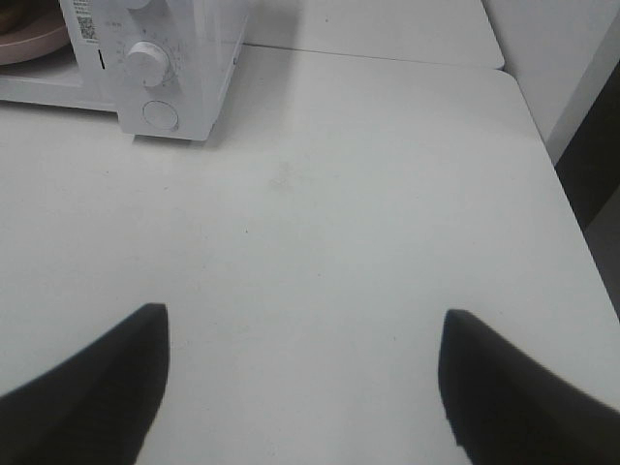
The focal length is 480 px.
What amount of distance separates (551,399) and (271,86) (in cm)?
58.4

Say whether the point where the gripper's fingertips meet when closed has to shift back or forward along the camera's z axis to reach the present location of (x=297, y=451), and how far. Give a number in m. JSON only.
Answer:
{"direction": "forward", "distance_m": 0.206}

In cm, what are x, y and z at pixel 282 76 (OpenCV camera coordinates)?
(-3.7, -18.4, 64.0)

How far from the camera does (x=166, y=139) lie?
0.544 meters

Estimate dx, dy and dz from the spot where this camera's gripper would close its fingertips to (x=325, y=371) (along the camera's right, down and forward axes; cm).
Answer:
(1.1, 8.6, 24.5)

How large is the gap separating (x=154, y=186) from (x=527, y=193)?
0.388 meters

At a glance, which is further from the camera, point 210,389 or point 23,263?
point 23,263

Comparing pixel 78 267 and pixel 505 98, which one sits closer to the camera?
pixel 78 267

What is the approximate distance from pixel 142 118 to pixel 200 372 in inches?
10.87

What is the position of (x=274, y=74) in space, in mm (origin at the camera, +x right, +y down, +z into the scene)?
(-48, -187, 643)

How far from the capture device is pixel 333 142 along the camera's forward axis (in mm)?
555

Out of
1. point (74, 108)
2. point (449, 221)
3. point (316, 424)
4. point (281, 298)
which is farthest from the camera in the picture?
point (74, 108)

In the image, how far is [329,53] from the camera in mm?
687

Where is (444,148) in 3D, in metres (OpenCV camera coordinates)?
(0.154, -0.076, 0.558)

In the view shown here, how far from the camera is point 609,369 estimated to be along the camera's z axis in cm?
38.3

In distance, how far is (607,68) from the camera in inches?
20.31

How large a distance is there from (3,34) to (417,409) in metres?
0.547

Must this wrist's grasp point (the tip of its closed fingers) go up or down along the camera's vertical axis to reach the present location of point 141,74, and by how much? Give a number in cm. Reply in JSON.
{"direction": "up", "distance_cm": 16.1}

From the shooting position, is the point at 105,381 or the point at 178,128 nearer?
the point at 105,381

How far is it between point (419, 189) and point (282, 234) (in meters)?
0.158

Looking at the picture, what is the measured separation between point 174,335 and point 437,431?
0.677ft

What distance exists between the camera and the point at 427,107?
0.613m

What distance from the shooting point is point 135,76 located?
1.477ft

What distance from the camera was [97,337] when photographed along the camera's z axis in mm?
375

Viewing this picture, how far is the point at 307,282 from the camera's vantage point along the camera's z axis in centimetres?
42.0

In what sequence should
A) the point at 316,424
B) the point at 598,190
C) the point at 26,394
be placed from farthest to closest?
the point at 598,190 → the point at 316,424 → the point at 26,394

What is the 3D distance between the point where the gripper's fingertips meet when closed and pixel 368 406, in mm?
255
